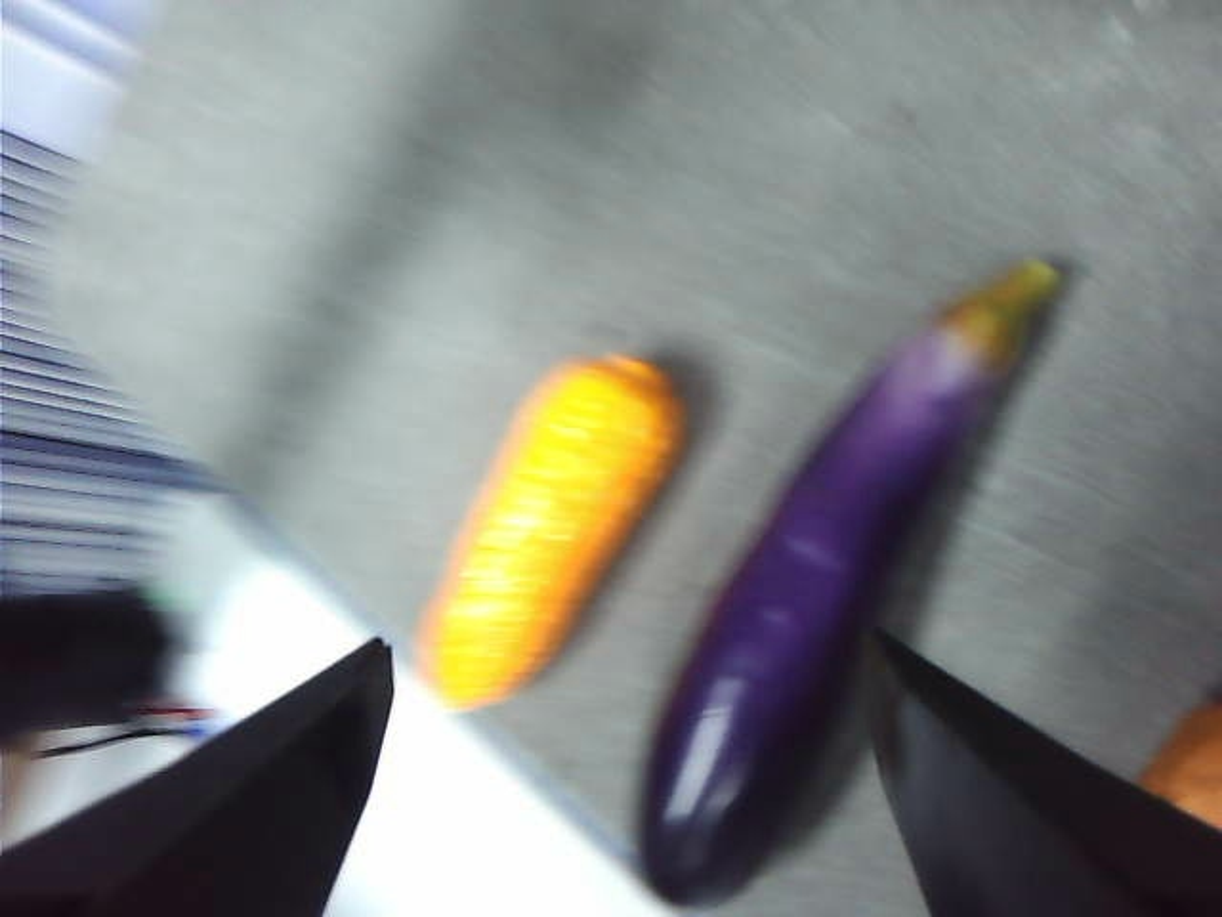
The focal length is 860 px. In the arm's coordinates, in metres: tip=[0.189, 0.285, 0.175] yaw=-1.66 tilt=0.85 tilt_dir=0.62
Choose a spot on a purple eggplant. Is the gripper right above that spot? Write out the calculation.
Purple eggplant: pixel (757, 692)
Spot straight below the gripper: (939, 666)
Offset right in the picture ≈ -0.036 m
Offset up in the picture ≈ -0.007 m
Picture right, in the arm's axes = (cos(yaw), sin(yaw)) = (cos(-1.66), sin(-1.66)) = (-0.089, -0.996)
Picture up, in the arm's axes = (-sin(yaw), cos(yaw)) = (0.996, -0.089)
Move = offset right × picture right + offset up × picture up = -0.036 × (-0.089, -0.996) + (-0.007) × (0.996, -0.089) = (-0.004, 0.036) m
New position = tip + move = (0.189, 0.285) + (-0.004, 0.036) = (0.185, 0.321) m
Distance to move = √((-0.004)² + 0.036²) = 0.036 m
Lined up (within 0.02 m)? 0.036 ≥ 0.02, so no
